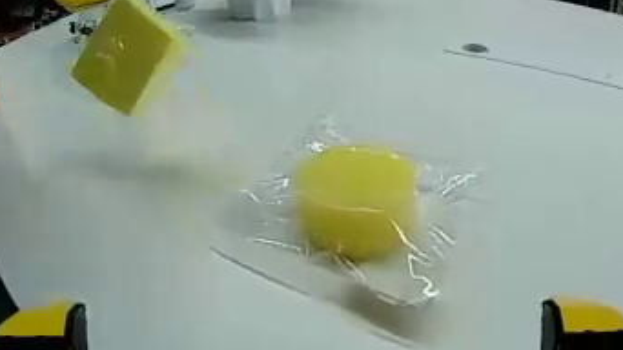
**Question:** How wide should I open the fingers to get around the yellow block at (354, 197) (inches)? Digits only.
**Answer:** 2.9

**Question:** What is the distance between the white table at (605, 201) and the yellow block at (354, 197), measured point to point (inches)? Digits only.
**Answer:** 8.4

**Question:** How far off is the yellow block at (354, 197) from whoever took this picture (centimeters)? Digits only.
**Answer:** 22.6

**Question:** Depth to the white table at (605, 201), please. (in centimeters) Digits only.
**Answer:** 24.2

